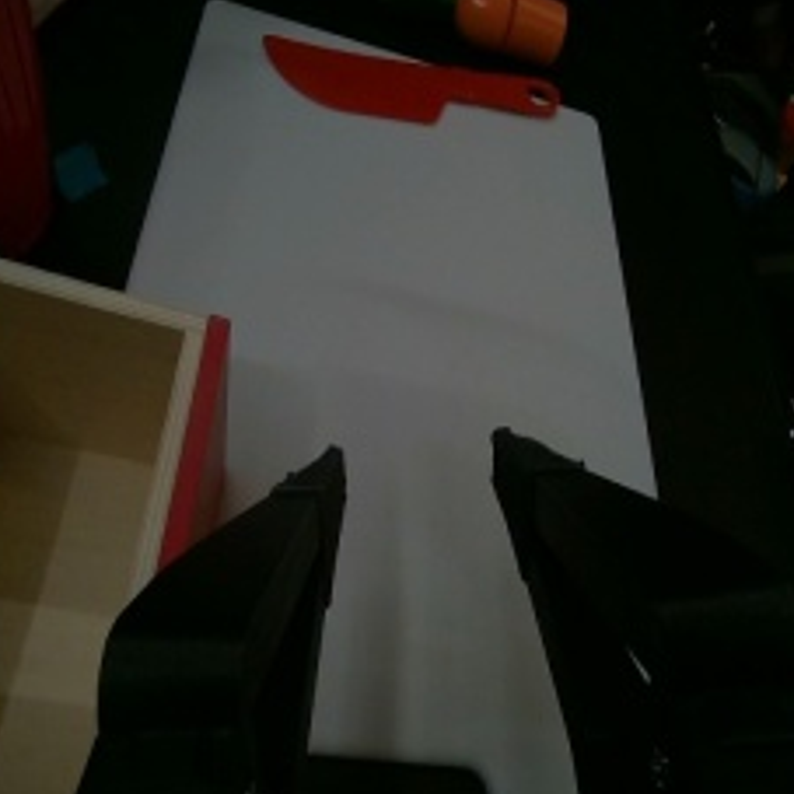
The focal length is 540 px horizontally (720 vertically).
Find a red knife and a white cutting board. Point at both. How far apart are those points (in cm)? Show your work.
Red knife: at (341, 78), depth ≈ 31.8 cm
White cutting board: at (397, 295), depth ≈ 27.3 cm
Gap in the image plane ≈ 10.7 cm
Depth gap = 31.8 - 27.3 = 4.5 cm
Straight-line distance = sqrt(gap in the image plane^2 + depth gap^2) = sqrt(10.7^2 + 4.5^2) = 11.6 cm
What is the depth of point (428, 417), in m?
0.25
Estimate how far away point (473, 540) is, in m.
0.23
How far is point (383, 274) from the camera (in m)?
0.28
